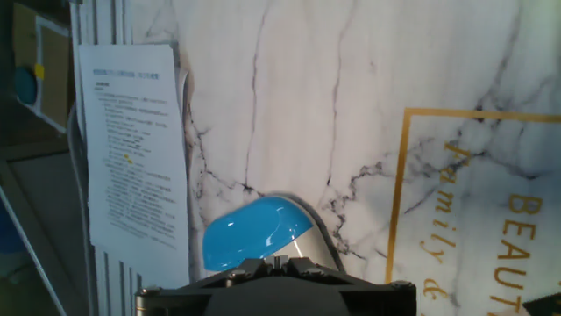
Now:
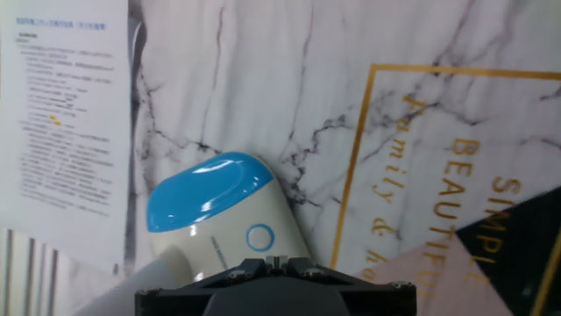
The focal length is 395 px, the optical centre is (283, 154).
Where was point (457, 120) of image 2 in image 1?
[511, 173]
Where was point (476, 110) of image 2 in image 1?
[532, 161]
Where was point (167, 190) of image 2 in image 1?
[216, 231]
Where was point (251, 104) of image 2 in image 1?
[287, 148]
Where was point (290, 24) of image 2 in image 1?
[319, 67]
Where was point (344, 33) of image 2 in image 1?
[375, 76]
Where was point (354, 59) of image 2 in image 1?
[388, 103]
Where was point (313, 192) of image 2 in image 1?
[356, 243]
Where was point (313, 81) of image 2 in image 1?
[346, 126]
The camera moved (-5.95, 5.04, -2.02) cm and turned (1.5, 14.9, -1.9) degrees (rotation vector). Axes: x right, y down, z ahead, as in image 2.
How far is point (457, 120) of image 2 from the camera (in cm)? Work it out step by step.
Match in image 1: (511, 173)
Lens distortion: small
With the camera's turn undone = (511, 173) rotated by (-1.5, -14.9, 1.9) degrees = (389, 186)
Parallax in x = 389 - 457 = -68 px
Pixels from centre = 389 - 283 = 106 px
Depth = (focal length × move right - pixels from centre × move ahead) / parallax = (395 × (-5.95) - 106 × (-2.02)) / (-68) = (-2350.25 - (-214.12)) / (-68) = -2136.13 / (-68) = 31.4 cm
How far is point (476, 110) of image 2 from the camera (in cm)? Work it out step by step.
Match in image 1: (532, 161)
Lens distortion: small
With the camera's turn undone = (532, 161) rotated by (-1.5, -14.9, 1.9) degrees = (406, 176)
Parallax in x = 406 - 476 = -70 px
Pixels from centre = 406 - 283 = 123 px
Depth = (focal length × move right - pixels from centre × move ahead) / parallax = (395 × (-5.95) - 123 × (-2.02)) / (-70) = (-2350.25 - (-248.46)) / (-70) = -2101.79 / (-70) = 30.0 cm
